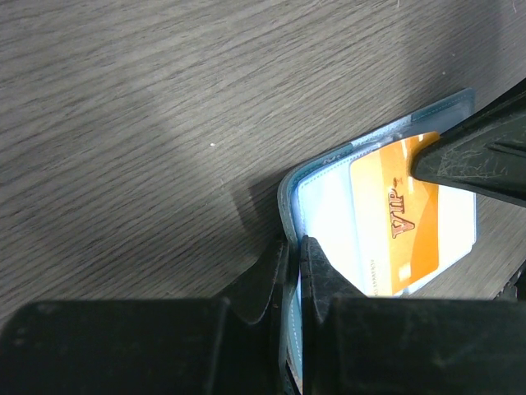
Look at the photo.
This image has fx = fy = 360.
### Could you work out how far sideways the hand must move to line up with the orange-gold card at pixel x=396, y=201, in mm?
53 right

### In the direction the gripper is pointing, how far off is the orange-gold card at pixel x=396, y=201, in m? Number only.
0.032

